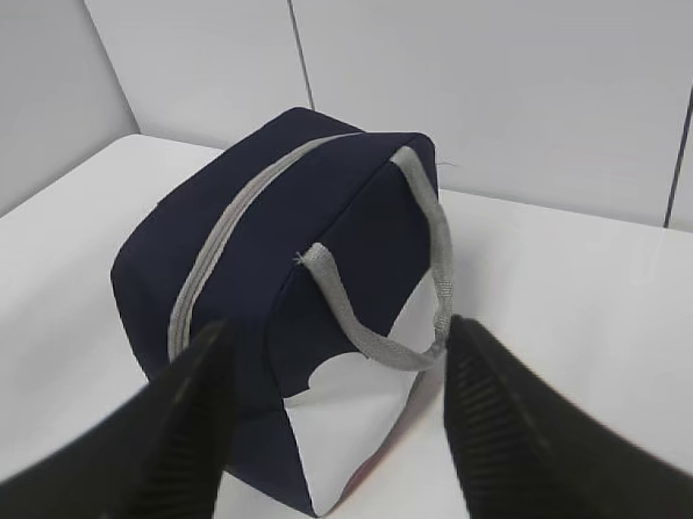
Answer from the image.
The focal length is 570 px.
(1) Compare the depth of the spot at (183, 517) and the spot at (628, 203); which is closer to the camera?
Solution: The spot at (183, 517)
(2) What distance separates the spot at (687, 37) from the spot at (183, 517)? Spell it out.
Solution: Fifty-two centimetres
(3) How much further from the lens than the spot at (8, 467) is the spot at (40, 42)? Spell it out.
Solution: Thirty-three centimetres
